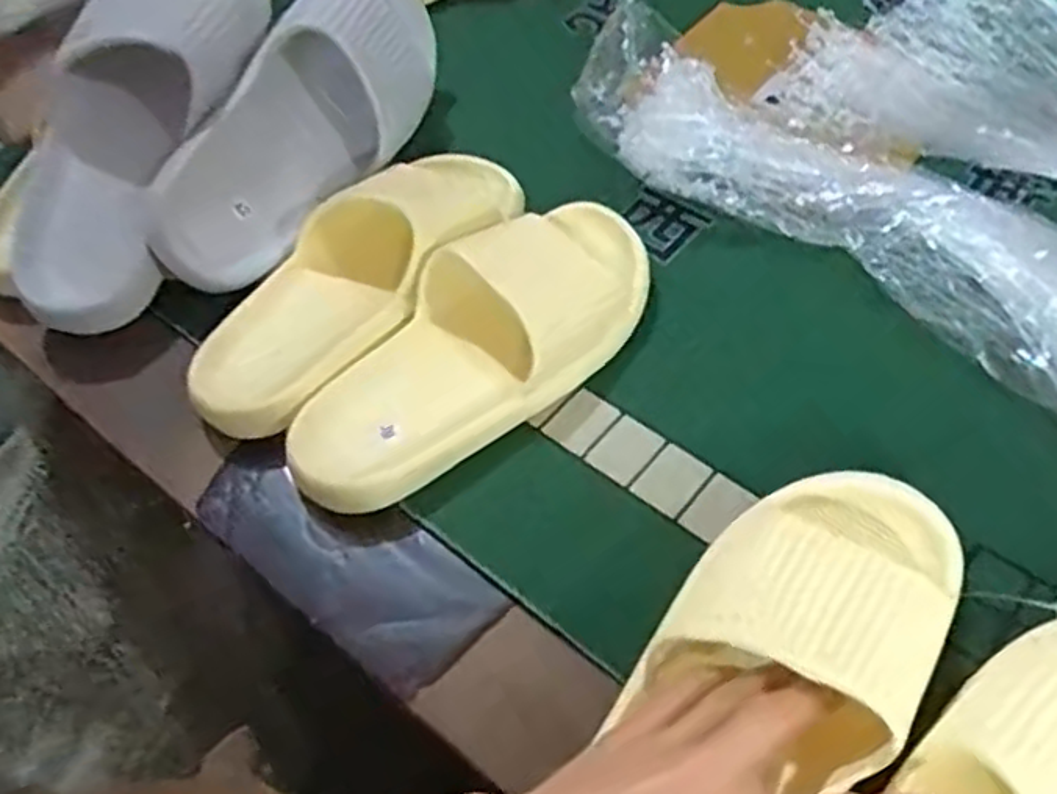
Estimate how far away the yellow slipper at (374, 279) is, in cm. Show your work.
Edges: (203, 418), (485, 158)
Actual size across the view ≈ 22.8 cm
Apparent size = √((485 − 203)² + (418 − 158)²) = 384 px
Focal length ≈ 900 px
Distance = focal length × actual size ÷ apparent size = 900 × 22.8 ÷ 384 = 53.4 cm
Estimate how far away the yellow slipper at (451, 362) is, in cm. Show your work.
Edges: (286, 465), (639, 237)
Actual size across the view ≈ 23.7 cm
Apparent size = √((639 − 286)² + (465 − 237)²) = 420 px
Distance = focal length × actual size ÷ apparent size = 900 × 23.7 ÷ 420 = 50.8 cm
